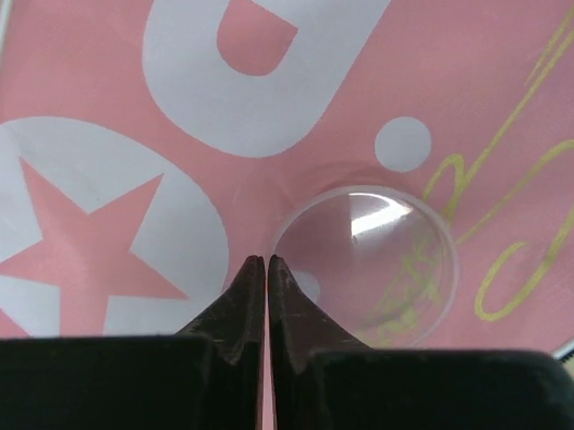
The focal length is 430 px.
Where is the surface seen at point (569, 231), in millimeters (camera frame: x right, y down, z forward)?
(98, 6, 151)

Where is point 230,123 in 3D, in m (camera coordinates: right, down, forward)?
(-0.019, -0.030, 0.139)

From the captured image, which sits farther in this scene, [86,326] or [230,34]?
[86,326]

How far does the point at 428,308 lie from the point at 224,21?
0.122 metres

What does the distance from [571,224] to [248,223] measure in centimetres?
11.1

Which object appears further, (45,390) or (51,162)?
(51,162)

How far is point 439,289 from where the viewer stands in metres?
0.159

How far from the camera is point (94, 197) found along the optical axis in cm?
14.5

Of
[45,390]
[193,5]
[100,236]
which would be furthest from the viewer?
[100,236]

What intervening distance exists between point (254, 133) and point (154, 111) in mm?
33

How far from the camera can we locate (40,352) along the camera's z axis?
0.033 m

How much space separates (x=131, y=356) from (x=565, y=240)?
0.530 feet

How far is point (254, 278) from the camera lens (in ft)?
0.384

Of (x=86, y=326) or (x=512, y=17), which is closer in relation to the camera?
(x=512, y=17)

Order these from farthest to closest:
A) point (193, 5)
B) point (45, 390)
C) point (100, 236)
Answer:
point (100, 236) → point (193, 5) → point (45, 390)

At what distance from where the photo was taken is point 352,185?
0.483 feet

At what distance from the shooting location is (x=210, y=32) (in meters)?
0.130

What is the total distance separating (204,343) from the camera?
0.120ft

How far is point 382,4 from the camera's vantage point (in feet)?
0.423

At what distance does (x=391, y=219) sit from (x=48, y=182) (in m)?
0.119

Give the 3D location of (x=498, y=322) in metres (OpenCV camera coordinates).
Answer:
(0.079, 0.040, 0.162)

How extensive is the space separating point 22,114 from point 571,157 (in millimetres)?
181

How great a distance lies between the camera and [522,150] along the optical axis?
0.470ft
